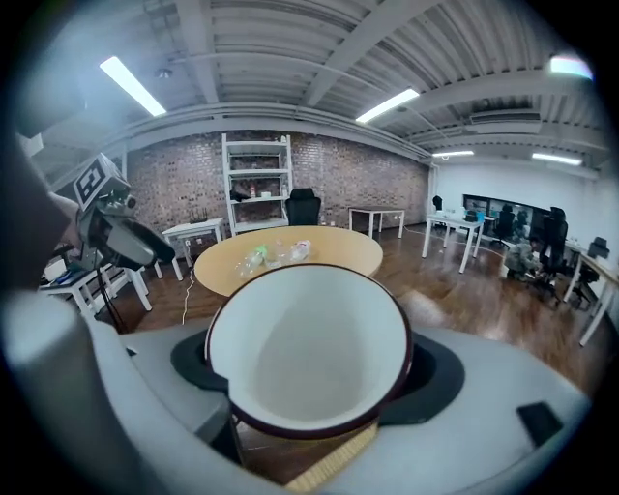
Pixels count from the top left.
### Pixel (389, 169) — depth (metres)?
The camera sees pixel (389, 169) at a depth of 3.65m.

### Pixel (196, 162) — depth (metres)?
The camera sees pixel (196, 162) at a depth of 2.03m.

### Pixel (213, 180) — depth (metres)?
The camera sees pixel (213, 180) at a depth of 2.23m.

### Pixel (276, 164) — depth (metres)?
The camera sees pixel (276, 164) at a depth of 2.59m.

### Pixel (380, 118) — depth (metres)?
The camera sees pixel (380, 118) at a depth of 2.41m.

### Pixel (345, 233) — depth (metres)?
The camera sees pixel (345, 233) at a depth of 0.99m.

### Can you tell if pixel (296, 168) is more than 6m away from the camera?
no

